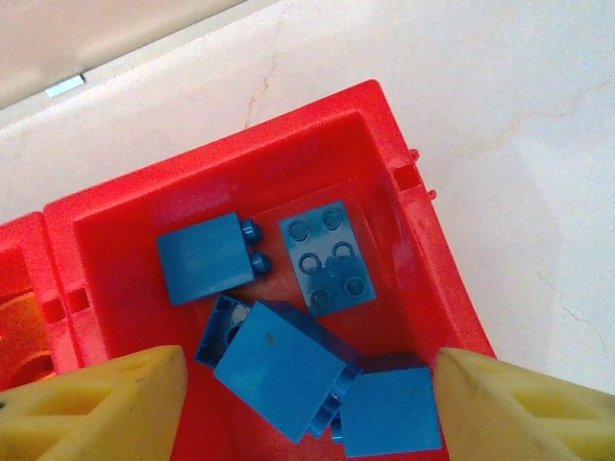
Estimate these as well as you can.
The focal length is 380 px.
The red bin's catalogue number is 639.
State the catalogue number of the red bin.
The red bin's catalogue number is 639.
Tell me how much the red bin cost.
I can't tell the red bin's price from a photo.
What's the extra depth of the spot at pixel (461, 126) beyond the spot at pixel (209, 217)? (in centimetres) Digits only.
3.1
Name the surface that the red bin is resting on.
The red bin is on a pale surface with faint marble-like veins.
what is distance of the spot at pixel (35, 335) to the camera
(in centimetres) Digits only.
17.1
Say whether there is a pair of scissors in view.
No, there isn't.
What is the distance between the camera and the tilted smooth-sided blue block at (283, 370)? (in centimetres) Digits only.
12.8
